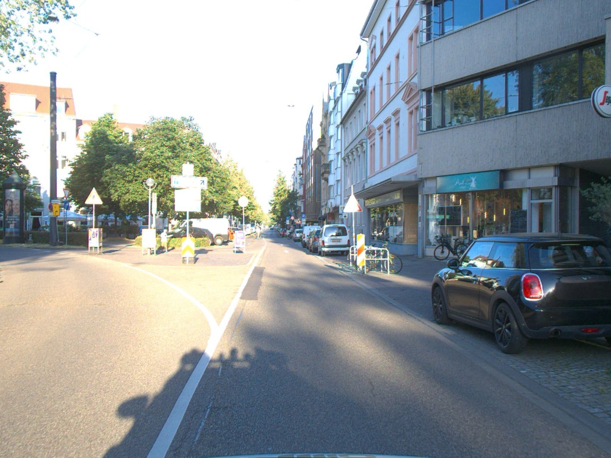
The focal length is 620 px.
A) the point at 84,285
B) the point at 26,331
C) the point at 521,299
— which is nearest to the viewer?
the point at 521,299

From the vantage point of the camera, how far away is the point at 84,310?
38.4 feet

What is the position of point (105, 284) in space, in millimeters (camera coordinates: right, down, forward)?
(-5491, 1458, 16817)

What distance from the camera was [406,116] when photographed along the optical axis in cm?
3334

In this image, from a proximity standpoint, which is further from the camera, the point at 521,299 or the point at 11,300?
the point at 11,300

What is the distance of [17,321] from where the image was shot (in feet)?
33.9

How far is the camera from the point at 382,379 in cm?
645

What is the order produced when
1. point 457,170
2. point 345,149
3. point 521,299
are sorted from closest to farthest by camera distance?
point 521,299, point 457,170, point 345,149

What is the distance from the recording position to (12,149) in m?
48.4

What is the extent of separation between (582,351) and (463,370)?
196cm

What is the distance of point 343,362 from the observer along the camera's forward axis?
7203mm

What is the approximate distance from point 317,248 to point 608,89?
97.1 feet

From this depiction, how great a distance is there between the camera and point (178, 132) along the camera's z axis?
158 ft

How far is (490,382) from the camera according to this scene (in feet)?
20.8

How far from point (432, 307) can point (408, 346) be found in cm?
441

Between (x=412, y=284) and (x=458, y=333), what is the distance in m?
7.84

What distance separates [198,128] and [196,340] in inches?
2002

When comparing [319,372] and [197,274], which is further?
[197,274]

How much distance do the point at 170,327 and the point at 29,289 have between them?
769 cm

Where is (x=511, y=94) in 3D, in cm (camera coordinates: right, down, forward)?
(976, -609, 2936)

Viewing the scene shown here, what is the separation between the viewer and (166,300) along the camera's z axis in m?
13.1

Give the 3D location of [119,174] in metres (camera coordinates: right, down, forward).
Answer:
(-13.87, -3.84, 45.73)

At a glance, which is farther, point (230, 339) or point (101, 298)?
point (101, 298)
